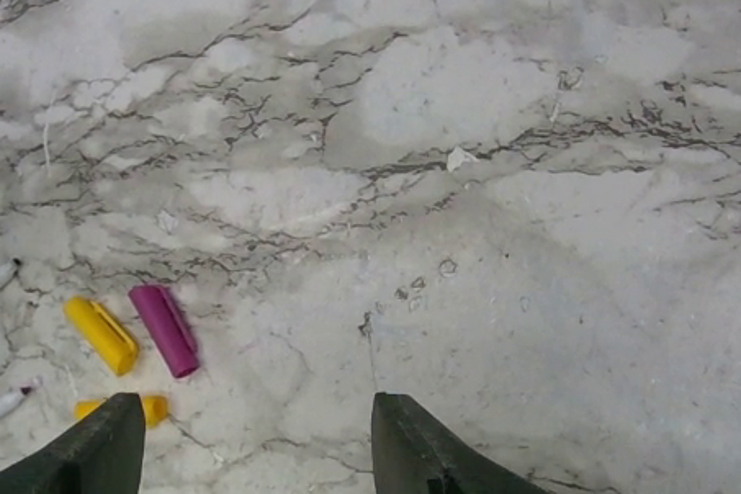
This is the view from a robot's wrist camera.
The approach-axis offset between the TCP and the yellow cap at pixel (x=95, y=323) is 11.2 cm.
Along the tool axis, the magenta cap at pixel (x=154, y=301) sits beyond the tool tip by 10.9 cm.
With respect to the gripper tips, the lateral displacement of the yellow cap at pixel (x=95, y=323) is 7.5 cm left.
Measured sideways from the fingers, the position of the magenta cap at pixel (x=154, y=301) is 4.7 cm left.
